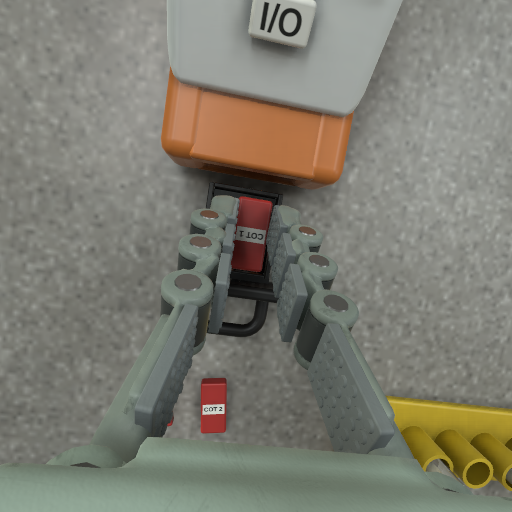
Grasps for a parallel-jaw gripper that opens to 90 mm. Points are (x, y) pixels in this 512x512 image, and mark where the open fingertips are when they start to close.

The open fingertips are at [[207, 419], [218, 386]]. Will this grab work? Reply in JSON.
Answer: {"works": false, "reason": "too_narrow"}

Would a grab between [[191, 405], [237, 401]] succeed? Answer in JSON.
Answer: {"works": true}

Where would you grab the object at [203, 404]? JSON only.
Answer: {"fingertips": [[186, 403], [242, 402]]}

